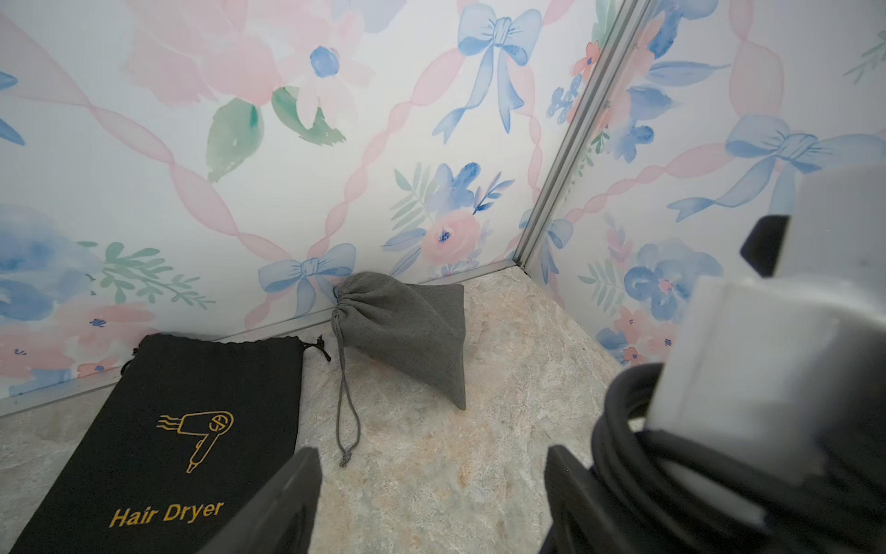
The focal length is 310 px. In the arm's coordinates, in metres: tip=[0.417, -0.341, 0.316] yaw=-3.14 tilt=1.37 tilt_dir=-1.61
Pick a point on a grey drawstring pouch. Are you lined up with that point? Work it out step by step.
Grey drawstring pouch: pixel (408, 337)
Going straight down, the gripper lands: below the image
Gap right in the image ≈ 0.007 m
Gap up in the image ≈ 0.235 m
Image right, in the arm's axes = (cos(yaw), sin(yaw)) = (cos(-3.14), sin(-3.14)) = (-1.000, -0.002)
Image up, in the arm's axes = (-sin(yaw), cos(yaw)) = (0.002, -1.000)
Move = gap right · image right + gap up · image up = 0.007 · (-1.000, -0.002) + 0.235 · (0.002, -1.000) = (-0.007, -0.235) m
New position = tip + move = (0.417, -0.341) + (-0.007, -0.235) = (0.410, -0.576) m
Distance to move = √((-0.007)² + (-0.235)²) = 0.235 m
Lined up (within 0.02 m)? 0.235 ≥ 0.02, so no
